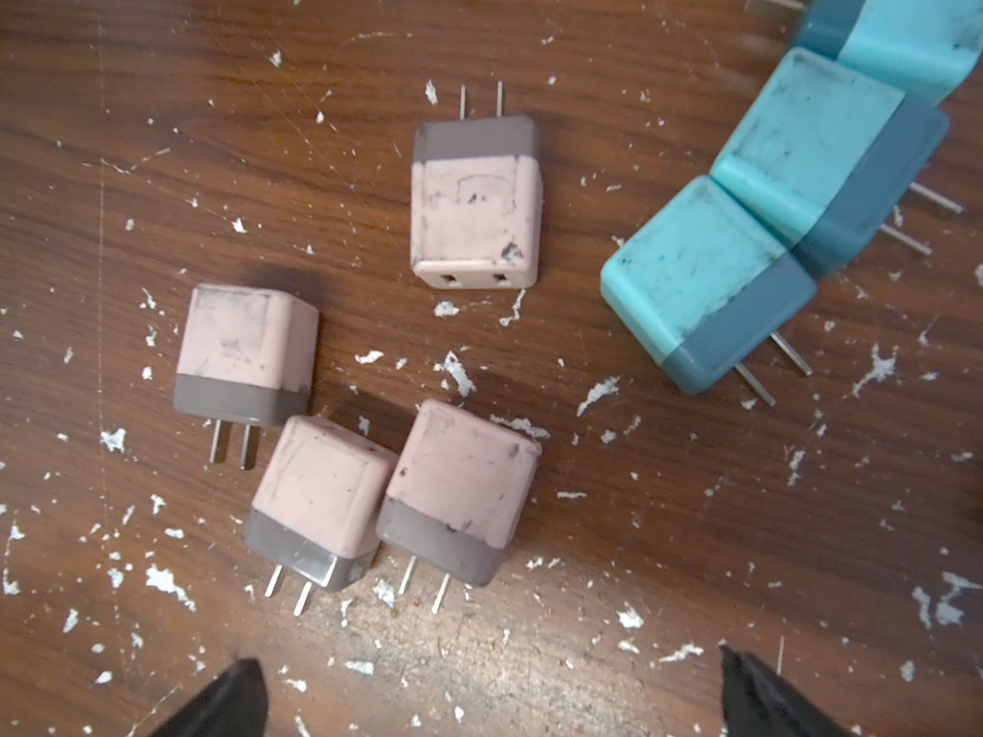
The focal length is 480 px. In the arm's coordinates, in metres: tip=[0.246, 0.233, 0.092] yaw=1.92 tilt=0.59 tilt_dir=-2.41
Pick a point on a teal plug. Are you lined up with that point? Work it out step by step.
Teal plug: at (704, 284)
Spot straight below the gripper: (528, 587)
Offset right in the image ≈ 0.054 m
Offset up in the image ≈ 0.089 m
Image right, in the arm's axes = (cos(yaw), sin(yaw)) = (cos(1.92), sin(1.92)) = (-0.342, 0.940)
Image up, in the arm's axes = (-sin(yaw), cos(yaw)) = (-0.940, -0.342)
Move = offset right × image right + offset up × image up = 0.054 × (-0.342, 0.940) + 0.089 × (-0.940, -0.342) = (-0.102, 0.020) m
Goal = tip + move = (0.246, 0.233) + (-0.102, 0.020) = (0.144, 0.253) m
Length of the move = √((-0.102)² + 0.020²) = 0.104 m
Lined up (within 0.02 m)? 0.104 ≥ 0.02, so no
